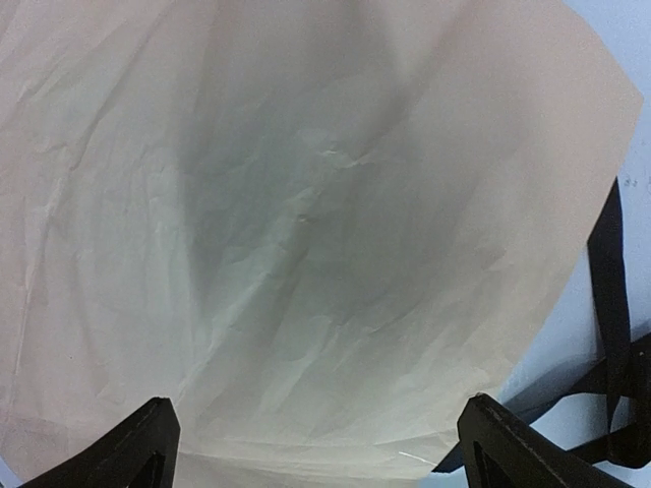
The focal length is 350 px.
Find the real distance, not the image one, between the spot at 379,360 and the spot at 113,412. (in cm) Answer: around 18.5 cm
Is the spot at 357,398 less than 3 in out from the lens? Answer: no
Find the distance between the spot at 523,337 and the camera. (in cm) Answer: around 16.0 cm
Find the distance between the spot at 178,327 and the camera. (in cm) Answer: around 18.0 cm
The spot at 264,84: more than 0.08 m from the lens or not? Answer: yes
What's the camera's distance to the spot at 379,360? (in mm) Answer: around 170 mm
